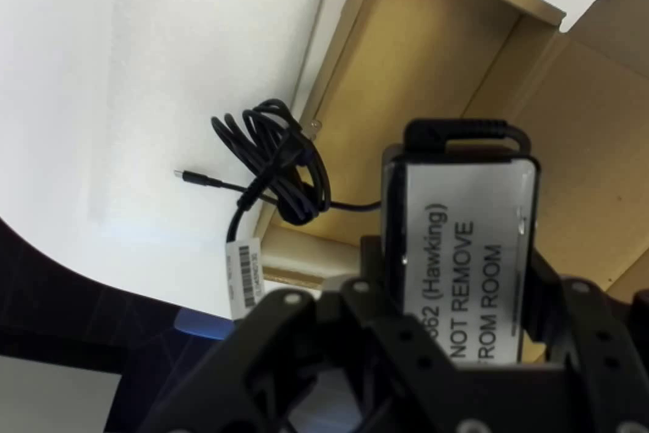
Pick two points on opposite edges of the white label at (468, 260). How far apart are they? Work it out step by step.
True size ≈ 3.9 cm
Edges: (406, 259), (526, 262)
Size in pixels = √((526 − 406)² + (262 − 259)²) = 120 px
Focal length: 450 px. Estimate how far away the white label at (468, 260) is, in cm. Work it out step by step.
Depth = focal length × true size / size in pixels = 450 × 3.9 / 120 = 14.6 cm
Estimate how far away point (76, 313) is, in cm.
139.7
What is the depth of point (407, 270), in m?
0.146
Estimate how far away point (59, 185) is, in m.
0.330
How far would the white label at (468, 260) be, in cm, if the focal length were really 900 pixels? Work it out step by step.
Depth = focal length × true size / size in pixels = 900 × 3.9 / 120 = 29.2 cm
